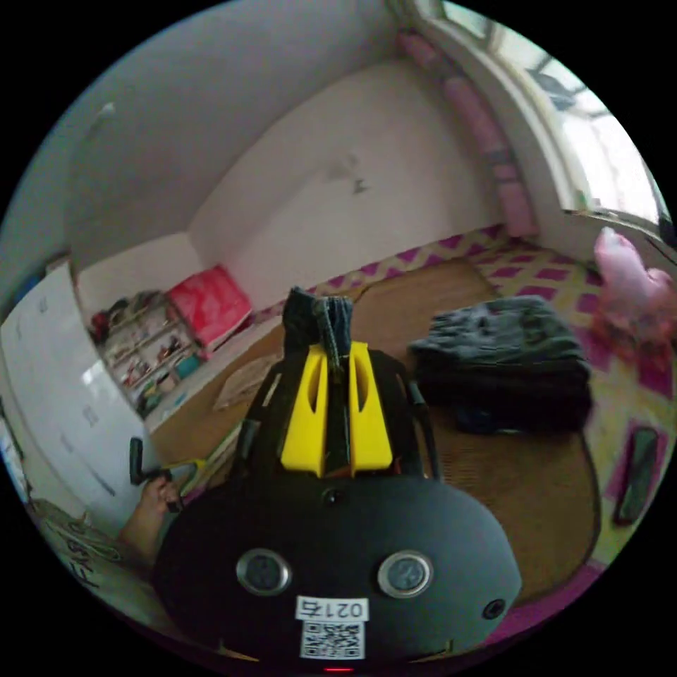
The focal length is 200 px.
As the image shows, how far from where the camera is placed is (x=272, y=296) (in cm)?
270.0

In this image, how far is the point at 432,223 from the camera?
1.521 metres

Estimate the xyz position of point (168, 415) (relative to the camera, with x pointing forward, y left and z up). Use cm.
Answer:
(121.0, 141.4, -57.7)

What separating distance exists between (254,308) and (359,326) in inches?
95.97

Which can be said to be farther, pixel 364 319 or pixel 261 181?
pixel 261 181

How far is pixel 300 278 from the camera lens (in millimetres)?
2381

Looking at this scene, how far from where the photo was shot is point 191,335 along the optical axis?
2489mm

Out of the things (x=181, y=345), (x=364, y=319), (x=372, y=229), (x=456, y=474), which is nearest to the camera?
(x=456, y=474)

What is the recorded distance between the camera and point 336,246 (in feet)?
6.527

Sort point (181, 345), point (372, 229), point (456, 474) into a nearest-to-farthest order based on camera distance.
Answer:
1. point (456, 474)
2. point (372, 229)
3. point (181, 345)

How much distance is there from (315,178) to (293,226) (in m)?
0.599

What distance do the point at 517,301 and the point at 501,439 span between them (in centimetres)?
35.2

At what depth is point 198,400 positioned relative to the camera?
118.2 centimetres

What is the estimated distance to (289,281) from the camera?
245.3 centimetres

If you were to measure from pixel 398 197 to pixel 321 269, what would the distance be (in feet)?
3.722

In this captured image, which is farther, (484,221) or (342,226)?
(342,226)

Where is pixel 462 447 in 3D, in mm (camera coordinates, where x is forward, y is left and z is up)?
(307, -227, -192)

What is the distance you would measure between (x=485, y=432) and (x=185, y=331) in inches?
136.06

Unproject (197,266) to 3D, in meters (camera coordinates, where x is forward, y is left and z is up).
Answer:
(2.865, 2.587, 1.400)

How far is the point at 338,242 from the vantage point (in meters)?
1.958

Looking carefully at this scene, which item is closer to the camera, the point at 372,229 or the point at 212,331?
the point at 372,229

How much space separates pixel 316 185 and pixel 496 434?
7.721ft

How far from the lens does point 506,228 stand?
125.2cm
